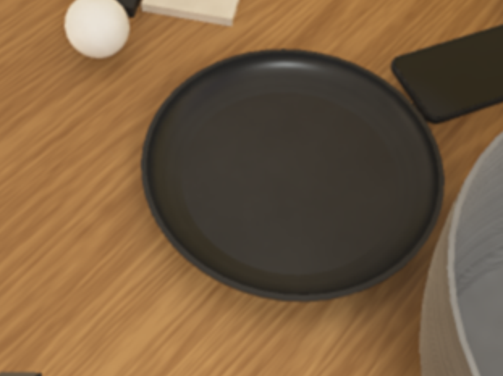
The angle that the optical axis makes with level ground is 57°.
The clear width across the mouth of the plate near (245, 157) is 201 millimeters.
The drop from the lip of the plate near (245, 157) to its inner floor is 20 millimeters.
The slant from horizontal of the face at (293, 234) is 0°.
